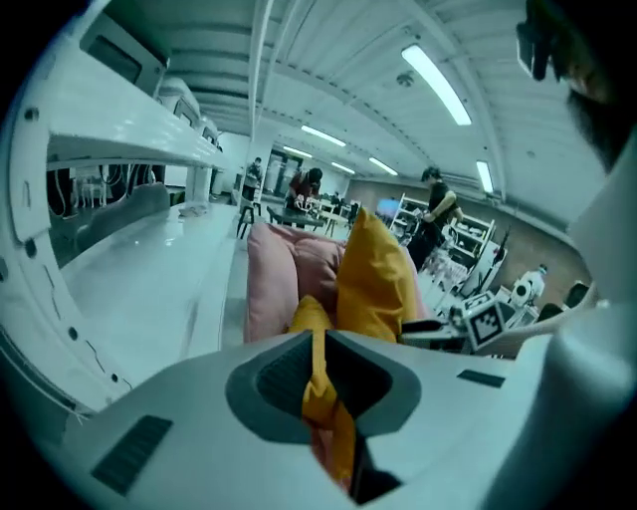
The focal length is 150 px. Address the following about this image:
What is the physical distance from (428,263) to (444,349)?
1913mm

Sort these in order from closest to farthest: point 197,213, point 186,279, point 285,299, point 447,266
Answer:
1. point 285,299
2. point 186,279
3. point 197,213
4. point 447,266

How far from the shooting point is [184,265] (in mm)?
429

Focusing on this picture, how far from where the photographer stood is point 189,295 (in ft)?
1.097

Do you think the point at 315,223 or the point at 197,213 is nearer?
the point at 197,213

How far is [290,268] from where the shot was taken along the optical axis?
0.358 metres

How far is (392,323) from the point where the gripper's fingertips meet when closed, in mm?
192

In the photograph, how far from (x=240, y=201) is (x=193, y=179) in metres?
0.637

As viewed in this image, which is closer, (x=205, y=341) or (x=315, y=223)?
(x=205, y=341)

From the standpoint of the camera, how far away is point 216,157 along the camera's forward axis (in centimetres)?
33.3

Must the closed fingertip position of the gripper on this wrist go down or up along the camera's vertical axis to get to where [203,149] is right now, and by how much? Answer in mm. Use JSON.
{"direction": "up", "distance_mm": 276}

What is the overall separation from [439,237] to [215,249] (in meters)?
2.121

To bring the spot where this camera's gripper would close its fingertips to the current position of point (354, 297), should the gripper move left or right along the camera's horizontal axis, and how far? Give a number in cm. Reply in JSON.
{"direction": "right", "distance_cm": 6.0}

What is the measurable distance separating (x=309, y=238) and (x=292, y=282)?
0.146m

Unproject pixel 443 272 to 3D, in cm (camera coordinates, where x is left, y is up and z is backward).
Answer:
(-147.8, -18.7, -147.9)

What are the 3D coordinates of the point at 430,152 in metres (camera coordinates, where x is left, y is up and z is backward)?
(-2.665, 2.478, -2.667)

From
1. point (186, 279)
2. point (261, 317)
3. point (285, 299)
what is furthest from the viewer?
point (186, 279)

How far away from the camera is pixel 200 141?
20.1 centimetres

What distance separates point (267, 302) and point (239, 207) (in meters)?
1.820

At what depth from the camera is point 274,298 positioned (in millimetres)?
286

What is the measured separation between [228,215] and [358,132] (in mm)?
3773

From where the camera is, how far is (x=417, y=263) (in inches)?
68.71

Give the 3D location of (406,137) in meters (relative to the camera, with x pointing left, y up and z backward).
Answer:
(-1.933, 2.615, -2.516)

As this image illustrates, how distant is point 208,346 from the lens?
0.280 meters

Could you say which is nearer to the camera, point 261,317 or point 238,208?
point 261,317

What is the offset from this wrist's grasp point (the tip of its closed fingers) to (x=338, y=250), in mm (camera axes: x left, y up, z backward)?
(-55, 72, -350)

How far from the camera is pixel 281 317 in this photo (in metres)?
0.285
